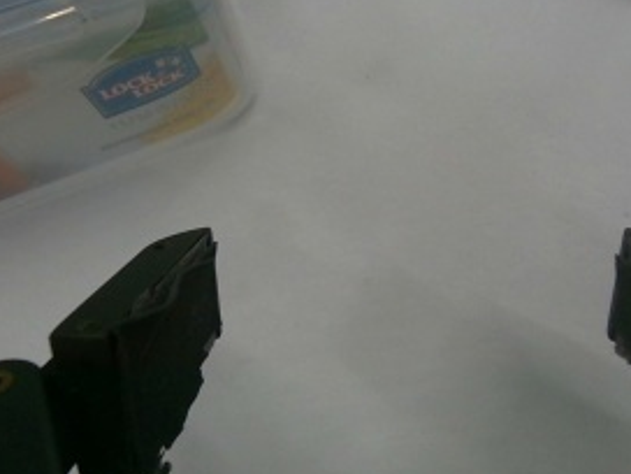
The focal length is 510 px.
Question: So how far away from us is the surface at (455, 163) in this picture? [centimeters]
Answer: That's 15.4 centimeters.

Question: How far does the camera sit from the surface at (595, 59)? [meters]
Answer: I'd estimate 0.162 meters.

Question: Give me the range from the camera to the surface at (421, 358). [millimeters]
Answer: The camera is 132 millimeters from the surface at (421, 358).

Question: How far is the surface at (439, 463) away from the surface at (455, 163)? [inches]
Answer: 3.4 inches or so.

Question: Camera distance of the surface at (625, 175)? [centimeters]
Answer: About 14.3 centimeters.

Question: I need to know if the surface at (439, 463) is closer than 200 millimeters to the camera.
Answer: Yes.

